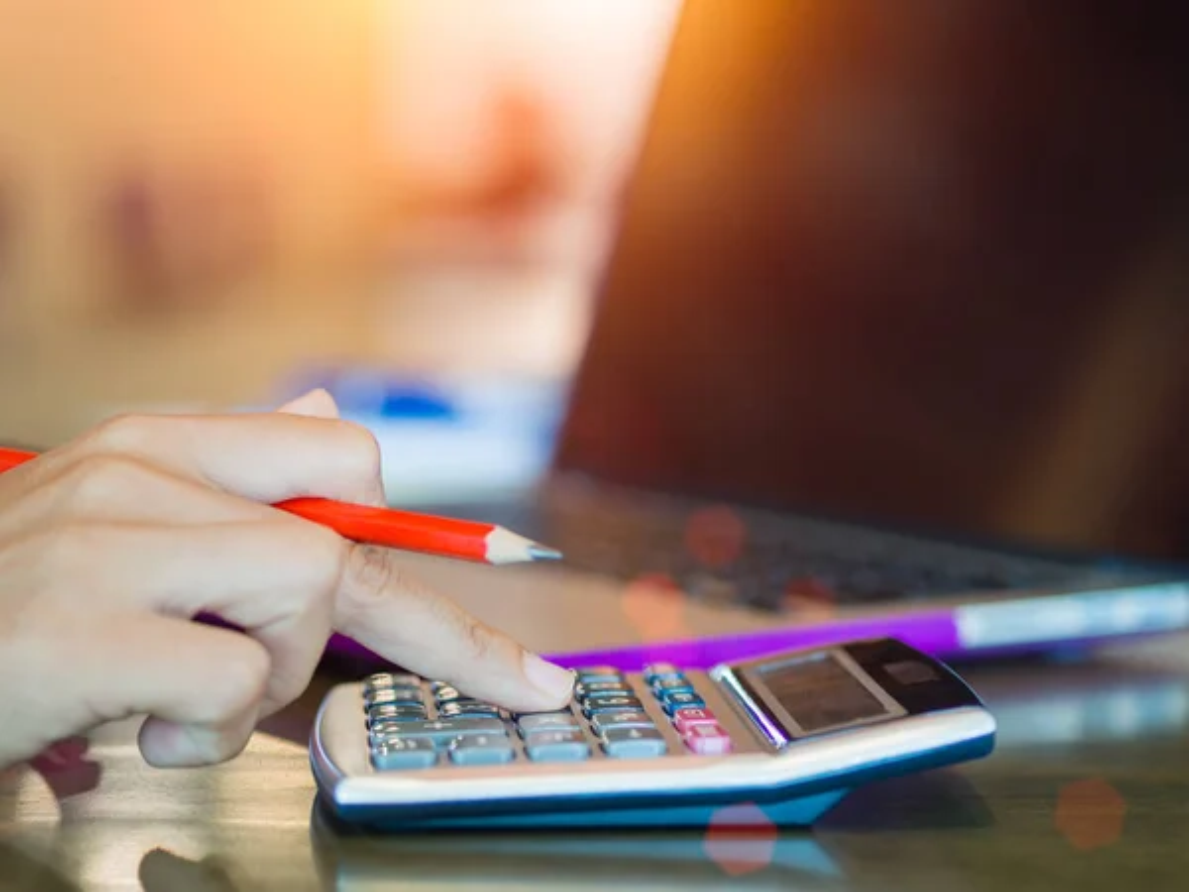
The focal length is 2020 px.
In real life, the calculator is about 136 millimetres long.
The distance between the lens and the calculator display screen @ (x=821, y=692) is 438 millimetres.
The distance between the lens and the calculator is 406 millimetres.
As the crow flies, the calculator @ (x=648, y=740) to the calculator display screen @ (x=821, y=692) is 50 millimetres.
